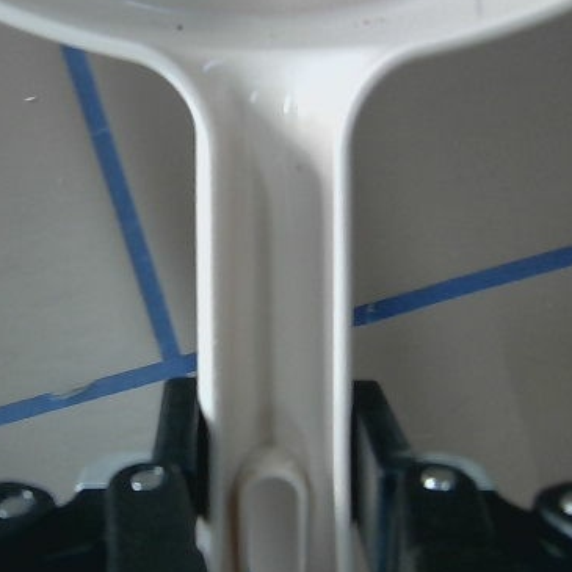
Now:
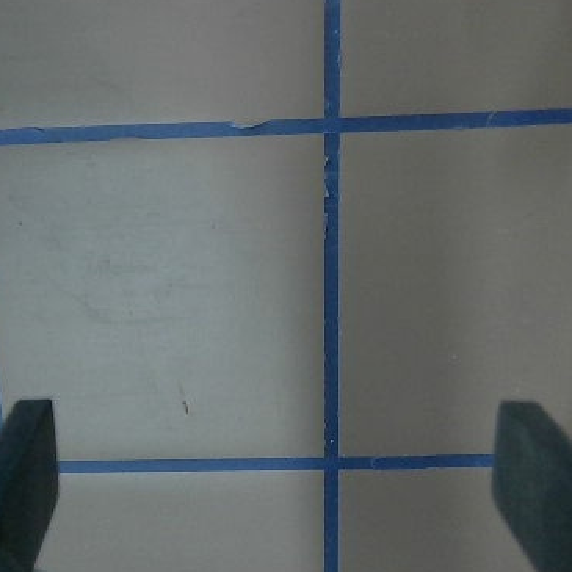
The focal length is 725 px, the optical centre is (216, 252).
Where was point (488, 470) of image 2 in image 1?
out of view
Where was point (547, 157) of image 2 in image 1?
[456, 338]
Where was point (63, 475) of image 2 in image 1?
out of view
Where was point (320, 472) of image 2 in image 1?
out of view
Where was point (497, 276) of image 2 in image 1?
hidden
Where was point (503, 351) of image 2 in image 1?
out of view
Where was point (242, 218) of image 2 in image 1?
hidden
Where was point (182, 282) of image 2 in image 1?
out of view
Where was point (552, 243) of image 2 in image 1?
[492, 439]
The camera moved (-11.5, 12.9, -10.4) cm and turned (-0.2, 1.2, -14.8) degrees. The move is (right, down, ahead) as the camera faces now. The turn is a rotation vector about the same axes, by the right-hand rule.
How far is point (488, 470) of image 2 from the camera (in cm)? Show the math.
In image 1: out of view, so can't triangulate
Estimated depth ~ 49.3 cm
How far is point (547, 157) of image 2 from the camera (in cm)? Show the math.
In image 1: (456, 338)
Lens distortion: small
With the camera's turn undone = (456, 338) rotated by (0.2, -1.2, 14.8) degrees = (410, 391)
Parallax in y = 391 - 157 = 234 px
Pixels from centre = 391 - 252 = 139 px
Depth = (focal length * move down - pixels from centre * move ahead) / parallax = (725 * 12.9 - 139 * (-10.4)) / 234 = (9352.5 - (-1445.6)) / 234 = 10798.1 / 234 = 46.1 cm
